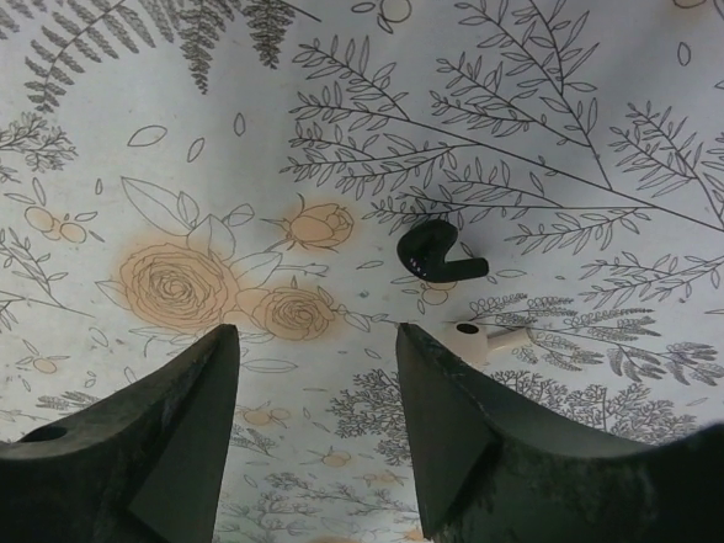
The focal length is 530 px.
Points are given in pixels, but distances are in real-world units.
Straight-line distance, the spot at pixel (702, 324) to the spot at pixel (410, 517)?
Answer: 176 mm
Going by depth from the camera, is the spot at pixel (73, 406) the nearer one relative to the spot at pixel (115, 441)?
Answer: Nope
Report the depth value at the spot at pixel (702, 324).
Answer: 193 mm
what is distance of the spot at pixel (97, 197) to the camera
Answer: 154 mm
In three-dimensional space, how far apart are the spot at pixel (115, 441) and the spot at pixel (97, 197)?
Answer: 109 mm
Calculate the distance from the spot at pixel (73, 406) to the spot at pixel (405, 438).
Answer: 147 mm
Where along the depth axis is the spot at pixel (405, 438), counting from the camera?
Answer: 240 mm
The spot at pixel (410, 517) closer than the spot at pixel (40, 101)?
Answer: Nope
